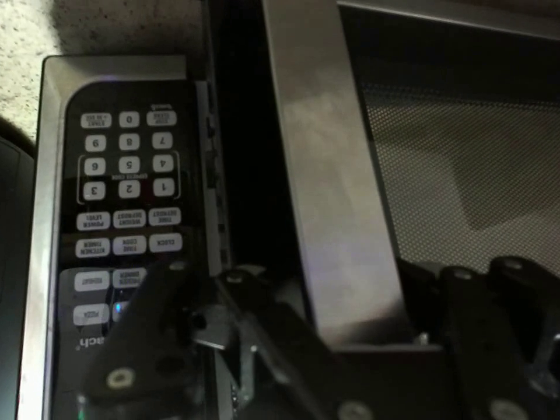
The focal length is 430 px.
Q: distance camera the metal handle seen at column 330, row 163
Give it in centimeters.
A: 12.7 centimeters
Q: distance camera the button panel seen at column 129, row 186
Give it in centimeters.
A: 23.4 centimeters
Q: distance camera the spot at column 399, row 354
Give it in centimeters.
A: 9.5 centimeters
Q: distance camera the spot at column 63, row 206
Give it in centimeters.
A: 22.4 centimeters
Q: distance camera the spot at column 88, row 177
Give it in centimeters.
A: 23.2 centimeters
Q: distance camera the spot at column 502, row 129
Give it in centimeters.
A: 24.1 centimeters
